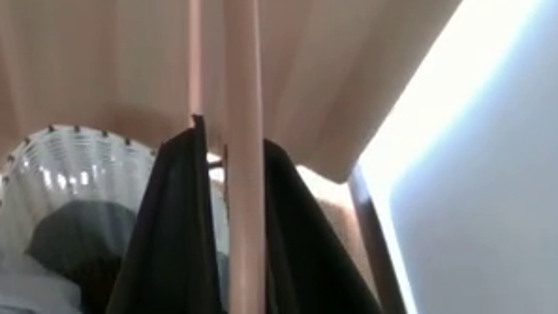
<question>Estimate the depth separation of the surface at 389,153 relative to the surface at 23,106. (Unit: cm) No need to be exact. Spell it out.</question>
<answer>sixteen centimetres</answer>
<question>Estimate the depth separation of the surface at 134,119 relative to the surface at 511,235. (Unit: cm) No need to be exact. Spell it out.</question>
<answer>twenty-five centimetres</answer>
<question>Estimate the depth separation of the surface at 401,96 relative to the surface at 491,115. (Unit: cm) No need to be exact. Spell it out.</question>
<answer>twenty centimetres</answer>
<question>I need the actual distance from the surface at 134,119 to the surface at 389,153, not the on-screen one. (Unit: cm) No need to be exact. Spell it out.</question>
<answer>forty-seven centimetres</answer>
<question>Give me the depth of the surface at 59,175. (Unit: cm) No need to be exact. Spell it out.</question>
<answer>seventy-seven centimetres</answer>
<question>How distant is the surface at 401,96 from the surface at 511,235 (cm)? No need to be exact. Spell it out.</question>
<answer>thirty-two centimetres</answer>
